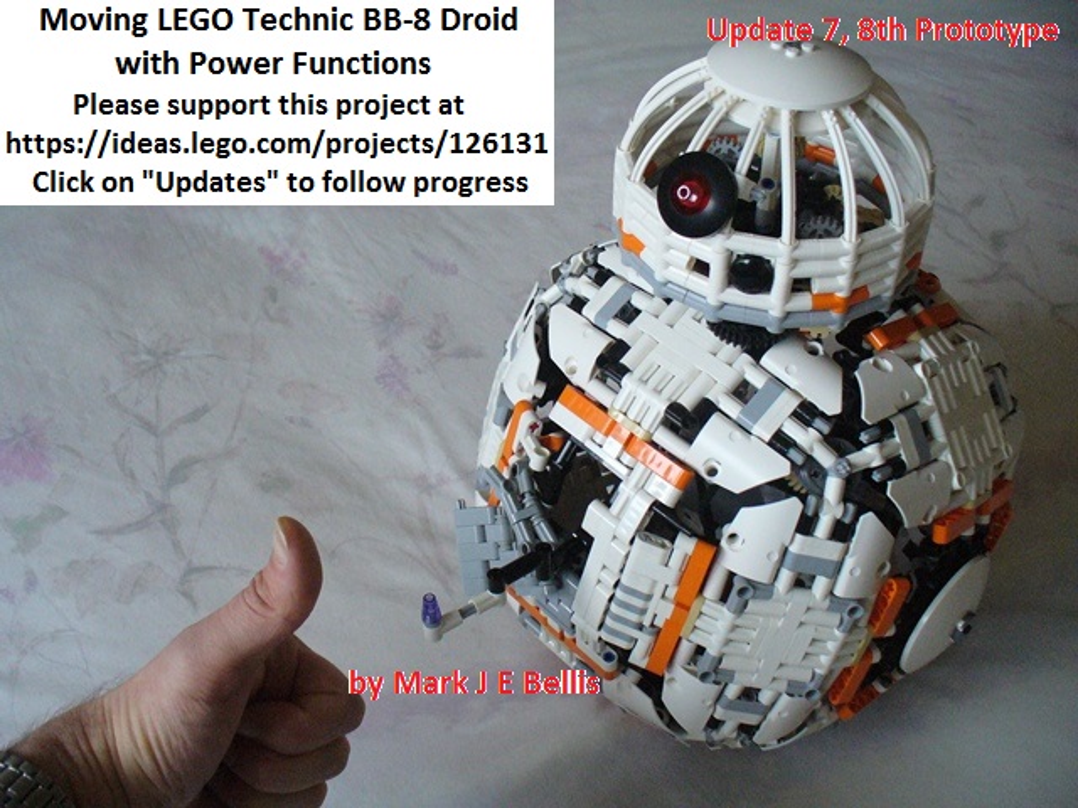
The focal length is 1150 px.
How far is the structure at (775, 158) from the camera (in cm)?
48.0
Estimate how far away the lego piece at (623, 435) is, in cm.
49.3
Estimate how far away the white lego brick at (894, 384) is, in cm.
47.8
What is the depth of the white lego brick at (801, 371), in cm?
46.5
